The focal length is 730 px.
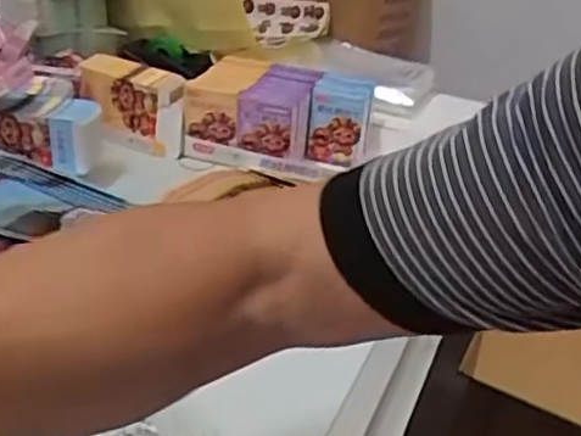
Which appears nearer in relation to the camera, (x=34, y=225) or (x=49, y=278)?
(x=49, y=278)

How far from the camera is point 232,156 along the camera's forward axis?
919 mm

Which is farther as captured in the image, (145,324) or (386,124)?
(386,124)

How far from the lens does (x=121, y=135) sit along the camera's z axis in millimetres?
953

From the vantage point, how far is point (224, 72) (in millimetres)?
956

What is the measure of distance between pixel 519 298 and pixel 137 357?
0.16 metres

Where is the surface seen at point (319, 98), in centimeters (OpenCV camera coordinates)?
(3.7, -15.1, 92.3)

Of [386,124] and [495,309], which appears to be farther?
[386,124]

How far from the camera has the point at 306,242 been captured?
31.9cm

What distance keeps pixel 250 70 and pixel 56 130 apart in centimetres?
28.8

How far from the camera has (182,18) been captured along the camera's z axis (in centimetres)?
112.3

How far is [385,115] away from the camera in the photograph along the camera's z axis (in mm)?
1012

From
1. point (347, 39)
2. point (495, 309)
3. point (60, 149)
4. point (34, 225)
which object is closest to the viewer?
point (495, 309)

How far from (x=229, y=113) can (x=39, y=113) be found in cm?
21.9

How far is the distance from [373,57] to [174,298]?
1025 millimetres

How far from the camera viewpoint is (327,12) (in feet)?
3.90

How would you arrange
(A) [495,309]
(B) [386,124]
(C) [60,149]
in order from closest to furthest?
(A) [495,309]
(C) [60,149]
(B) [386,124]

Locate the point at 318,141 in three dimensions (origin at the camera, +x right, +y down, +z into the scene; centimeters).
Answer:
(3.6, -9.9, 95.1)

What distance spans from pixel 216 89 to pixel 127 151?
0.14 meters

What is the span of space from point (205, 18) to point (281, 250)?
2.672 feet

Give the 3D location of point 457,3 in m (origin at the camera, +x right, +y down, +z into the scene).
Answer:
(0.320, -0.412, 1.398)

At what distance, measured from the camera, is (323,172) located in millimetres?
901

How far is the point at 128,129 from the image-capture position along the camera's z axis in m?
0.95
